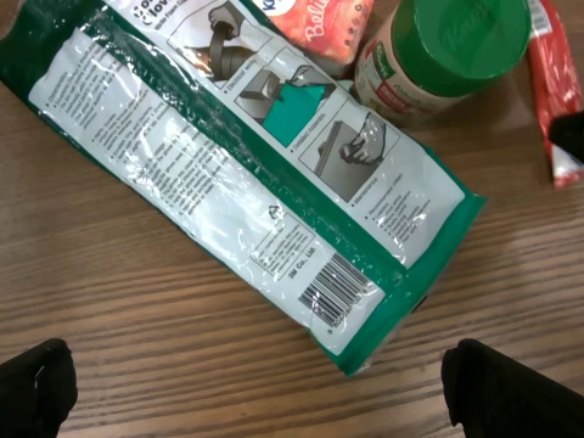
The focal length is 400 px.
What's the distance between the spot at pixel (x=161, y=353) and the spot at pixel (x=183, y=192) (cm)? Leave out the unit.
10.4
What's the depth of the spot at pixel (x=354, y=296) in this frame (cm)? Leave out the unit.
23.6
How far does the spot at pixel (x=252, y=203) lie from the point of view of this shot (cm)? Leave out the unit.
22.1
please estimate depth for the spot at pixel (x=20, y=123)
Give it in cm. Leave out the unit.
23.3
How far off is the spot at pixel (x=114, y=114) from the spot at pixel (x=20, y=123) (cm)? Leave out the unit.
7.4
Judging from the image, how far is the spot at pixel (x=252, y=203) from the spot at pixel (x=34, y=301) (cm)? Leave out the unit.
14.7
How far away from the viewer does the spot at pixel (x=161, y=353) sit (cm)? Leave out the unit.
24.3
